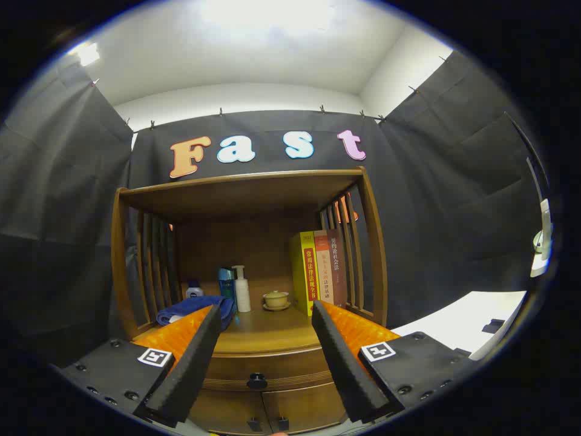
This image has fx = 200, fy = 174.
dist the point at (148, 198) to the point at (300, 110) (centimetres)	147.8
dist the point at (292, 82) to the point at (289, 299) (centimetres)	242.8
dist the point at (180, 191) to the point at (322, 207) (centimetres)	47.4
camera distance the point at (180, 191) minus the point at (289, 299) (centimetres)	-27.8
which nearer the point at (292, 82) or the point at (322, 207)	point at (322, 207)
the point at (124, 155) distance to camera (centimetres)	90.9
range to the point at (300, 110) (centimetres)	141.2
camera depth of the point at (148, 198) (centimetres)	37.7
